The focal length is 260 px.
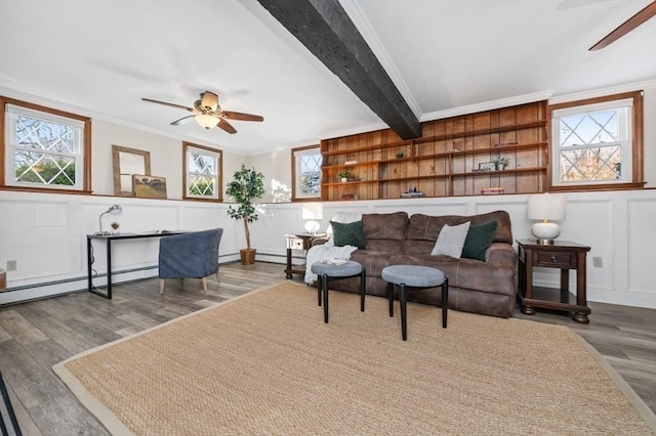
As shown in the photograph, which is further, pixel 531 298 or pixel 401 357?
pixel 531 298

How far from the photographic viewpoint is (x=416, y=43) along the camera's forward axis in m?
2.27

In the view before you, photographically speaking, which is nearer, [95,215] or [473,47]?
[473,47]

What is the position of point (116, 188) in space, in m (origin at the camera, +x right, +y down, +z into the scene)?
(-3.13, -0.43, 3.88)

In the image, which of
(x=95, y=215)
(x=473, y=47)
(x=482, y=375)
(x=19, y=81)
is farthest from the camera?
(x=95, y=215)

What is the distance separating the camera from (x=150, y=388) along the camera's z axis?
4.75ft

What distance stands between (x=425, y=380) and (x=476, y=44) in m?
2.67

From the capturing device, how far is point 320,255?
341 centimetres

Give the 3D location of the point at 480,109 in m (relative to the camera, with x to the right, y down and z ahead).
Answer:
(2.10, -1.51, 3.63)

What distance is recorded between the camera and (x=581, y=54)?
8.04 feet

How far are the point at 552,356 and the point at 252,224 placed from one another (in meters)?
5.24

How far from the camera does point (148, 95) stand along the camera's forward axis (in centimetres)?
321

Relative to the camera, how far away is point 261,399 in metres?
1.36

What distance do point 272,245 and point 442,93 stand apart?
404 cm

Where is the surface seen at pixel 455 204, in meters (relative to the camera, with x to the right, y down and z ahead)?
(1.81, -0.20, 3.73)

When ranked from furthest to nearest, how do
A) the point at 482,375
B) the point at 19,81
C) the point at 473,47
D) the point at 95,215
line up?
the point at 95,215 → the point at 19,81 → the point at 473,47 → the point at 482,375

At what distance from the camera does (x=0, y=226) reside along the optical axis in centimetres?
290

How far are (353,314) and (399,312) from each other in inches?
17.5

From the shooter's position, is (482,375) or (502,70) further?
(502,70)

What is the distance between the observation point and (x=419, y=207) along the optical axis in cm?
399

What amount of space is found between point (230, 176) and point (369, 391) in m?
5.19

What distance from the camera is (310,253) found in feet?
11.5

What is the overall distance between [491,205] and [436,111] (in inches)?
61.5
